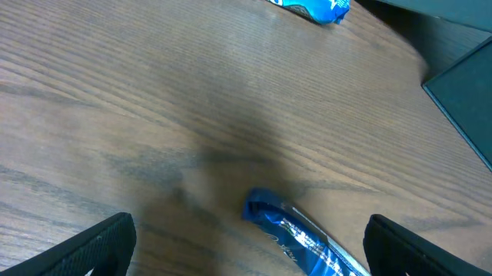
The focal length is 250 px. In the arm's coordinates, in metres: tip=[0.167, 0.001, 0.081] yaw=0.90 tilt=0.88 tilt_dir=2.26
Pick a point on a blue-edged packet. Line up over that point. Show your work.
Blue-edged packet: at (310, 248)
Spot straight below the gripper: (213, 234)
Gap right in the image: about 0.068 m
Gap up in the image: about -0.009 m
Image right, in the arm's axes = (cos(yaw), sin(yaw)) = (cos(0.90), sin(0.90)) = (0.622, 0.783)
Image up, in the arm's axes = (-sin(yaw), cos(yaw)) = (-0.783, 0.622)
Move = gap right * image right + gap up * image up = 0.068 * (0.622, 0.783) + (-0.009) * (-0.783, 0.622) = (0.049, 0.048) m
Target = tip + move = (0.167, 0.001) + (0.049, 0.048) = (0.216, 0.049) m
Length of the move = sqrt(0.049^2 + 0.048^2) = 0.069 m
Lined up to begin with (within 0.02 m)? 0.069 >= 0.02, so no
